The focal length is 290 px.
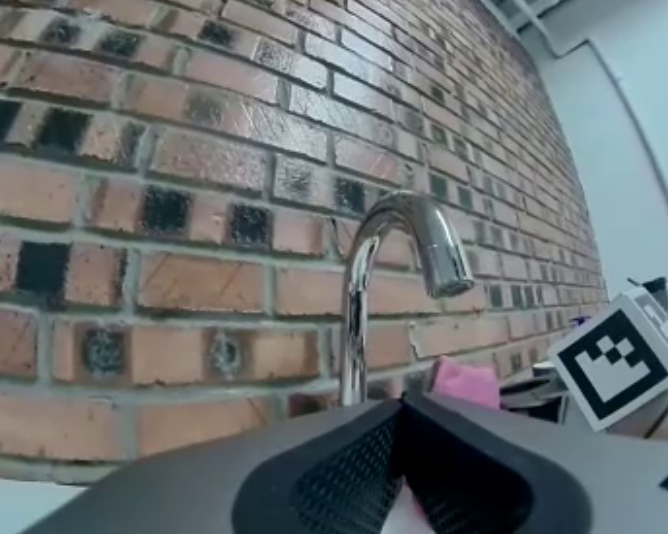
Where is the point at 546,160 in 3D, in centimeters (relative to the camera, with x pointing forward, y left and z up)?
(83.8, -75.6, 39.3)

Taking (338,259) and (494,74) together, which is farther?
(494,74)

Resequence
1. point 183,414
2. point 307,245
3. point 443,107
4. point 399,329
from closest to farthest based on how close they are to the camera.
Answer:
point 183,414 → point 307,245 → point 399,329 → point 443,107

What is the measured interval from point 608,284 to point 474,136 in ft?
3.437

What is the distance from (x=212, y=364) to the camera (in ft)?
0.828

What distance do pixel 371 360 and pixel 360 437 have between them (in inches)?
10.28

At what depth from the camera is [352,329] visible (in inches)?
9.42

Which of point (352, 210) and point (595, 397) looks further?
point (352, 210)

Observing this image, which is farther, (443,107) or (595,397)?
(443,107)

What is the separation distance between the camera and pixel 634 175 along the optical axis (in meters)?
0.846

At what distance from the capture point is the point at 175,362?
0.239 m

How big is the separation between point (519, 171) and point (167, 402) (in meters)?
0.859

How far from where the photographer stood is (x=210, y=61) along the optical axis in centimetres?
30.0

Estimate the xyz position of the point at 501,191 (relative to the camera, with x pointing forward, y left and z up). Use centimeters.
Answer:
(58.5, -38.1, 17.6)

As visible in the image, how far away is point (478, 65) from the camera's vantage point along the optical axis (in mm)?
709

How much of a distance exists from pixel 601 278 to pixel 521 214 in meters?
0.792

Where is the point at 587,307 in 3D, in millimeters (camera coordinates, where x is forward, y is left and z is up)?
(768, -859, -154)

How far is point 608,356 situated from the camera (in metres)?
0.125

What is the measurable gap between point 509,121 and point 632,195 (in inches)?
31.83

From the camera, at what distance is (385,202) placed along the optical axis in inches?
7.34

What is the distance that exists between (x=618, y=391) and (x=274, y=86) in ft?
1.475

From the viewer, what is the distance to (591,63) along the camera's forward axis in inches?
38.18

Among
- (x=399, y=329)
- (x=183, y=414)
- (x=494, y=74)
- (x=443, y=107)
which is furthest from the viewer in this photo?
(x=494, y=74)
